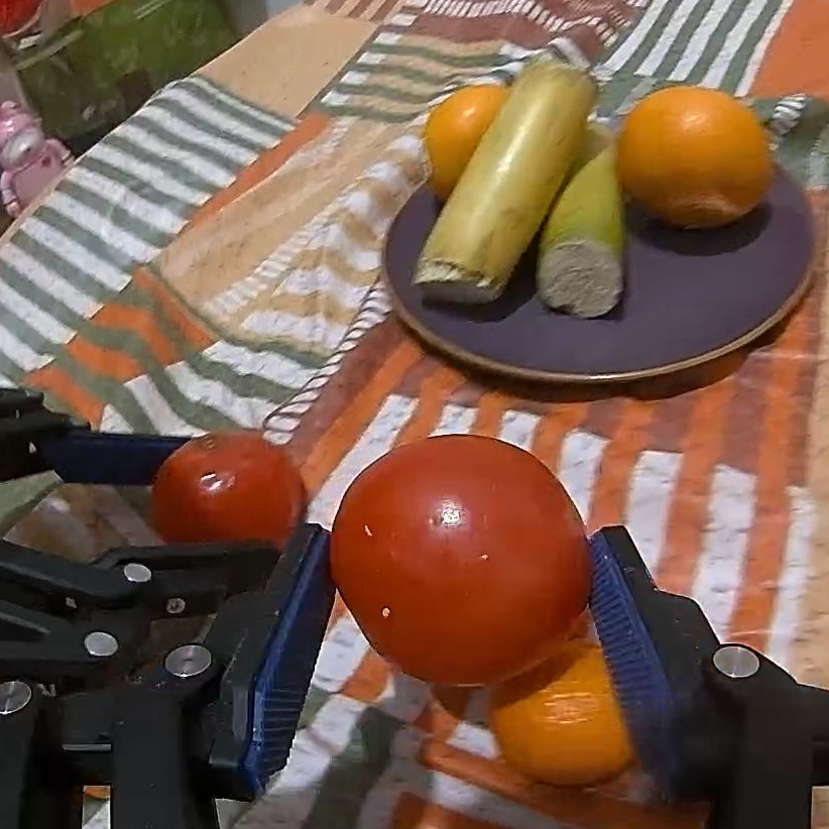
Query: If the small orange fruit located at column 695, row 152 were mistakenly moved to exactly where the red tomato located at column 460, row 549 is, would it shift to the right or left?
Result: left
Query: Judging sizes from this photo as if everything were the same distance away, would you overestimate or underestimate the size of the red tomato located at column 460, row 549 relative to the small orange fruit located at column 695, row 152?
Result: overestimate
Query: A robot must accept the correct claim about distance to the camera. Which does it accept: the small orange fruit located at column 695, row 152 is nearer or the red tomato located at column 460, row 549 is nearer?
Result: the red tomato is nearer
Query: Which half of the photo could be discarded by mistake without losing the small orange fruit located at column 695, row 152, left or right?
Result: left
